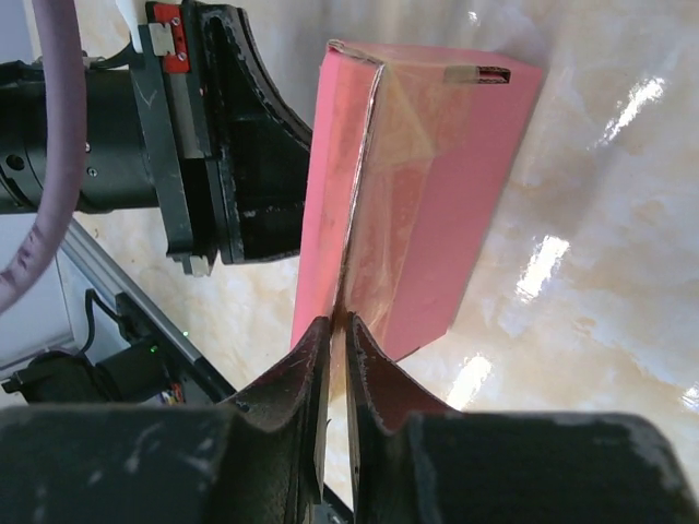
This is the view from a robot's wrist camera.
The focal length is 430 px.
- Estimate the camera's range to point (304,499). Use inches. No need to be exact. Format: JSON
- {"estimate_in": 3}
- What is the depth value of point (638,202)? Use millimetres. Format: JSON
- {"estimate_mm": 150}
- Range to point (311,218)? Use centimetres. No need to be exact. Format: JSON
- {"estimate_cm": 14}
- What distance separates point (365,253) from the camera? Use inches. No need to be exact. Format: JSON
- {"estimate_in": 6}
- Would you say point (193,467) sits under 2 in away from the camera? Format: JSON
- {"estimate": true}
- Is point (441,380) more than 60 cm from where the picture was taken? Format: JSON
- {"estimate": false}
